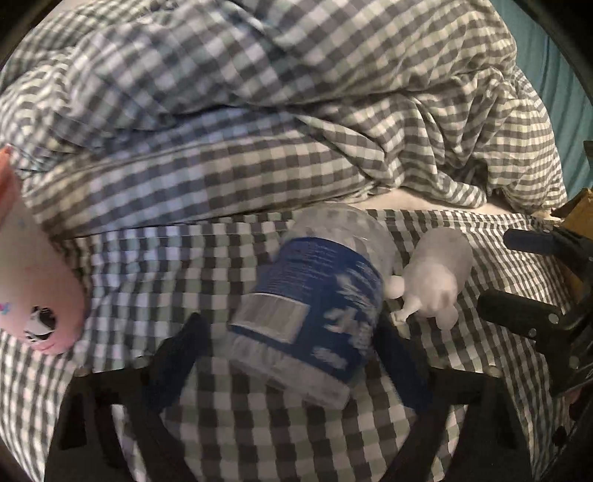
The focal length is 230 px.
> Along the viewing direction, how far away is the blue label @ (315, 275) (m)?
It's about 0.084 meters away.
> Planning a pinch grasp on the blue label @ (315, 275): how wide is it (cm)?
5.1 centimeters or so.
